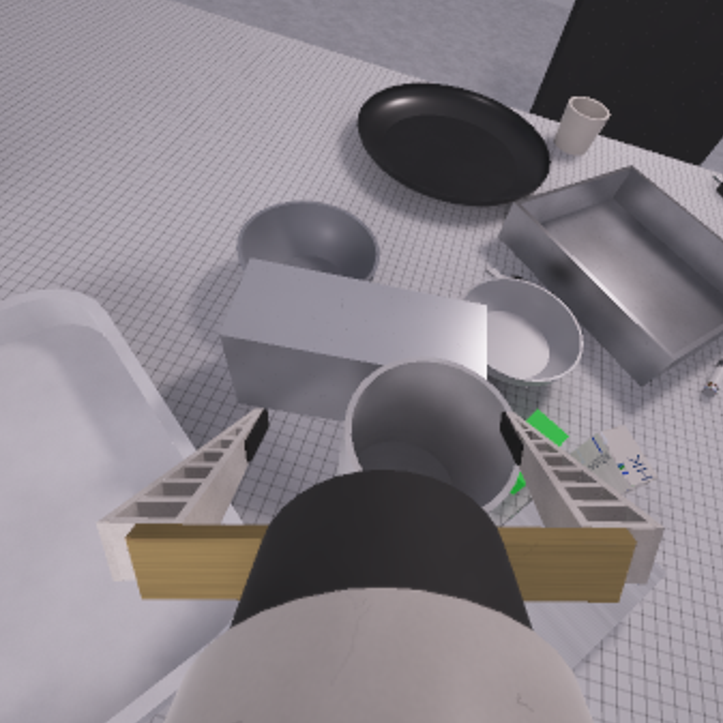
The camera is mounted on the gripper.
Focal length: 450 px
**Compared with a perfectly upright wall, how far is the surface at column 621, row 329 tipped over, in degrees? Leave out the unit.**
1

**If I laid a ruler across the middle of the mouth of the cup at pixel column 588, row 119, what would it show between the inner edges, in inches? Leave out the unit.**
1.7

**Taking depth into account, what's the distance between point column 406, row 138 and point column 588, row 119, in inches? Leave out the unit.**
8.1

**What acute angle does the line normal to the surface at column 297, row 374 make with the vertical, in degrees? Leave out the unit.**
90

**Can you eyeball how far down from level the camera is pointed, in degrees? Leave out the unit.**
56

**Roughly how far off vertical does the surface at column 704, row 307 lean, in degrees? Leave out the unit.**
90

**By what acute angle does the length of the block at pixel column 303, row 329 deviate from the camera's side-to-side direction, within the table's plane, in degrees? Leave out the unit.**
9

